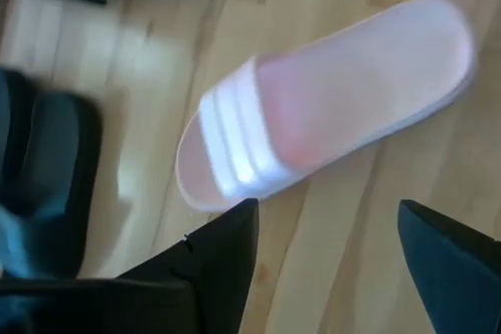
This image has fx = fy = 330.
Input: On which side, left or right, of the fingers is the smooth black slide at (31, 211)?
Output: Left!
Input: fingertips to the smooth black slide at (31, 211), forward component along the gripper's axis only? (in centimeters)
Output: The smooth black slide at (31, 211) is 20.3 centimeters ahead.
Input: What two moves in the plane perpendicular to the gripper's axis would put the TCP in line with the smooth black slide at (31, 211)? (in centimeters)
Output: The sideways and vertical offset from the gripper's axis to the smooth black slide at (31, 211) is 29.4 centimeters to the left and 11.6 centimeters down.
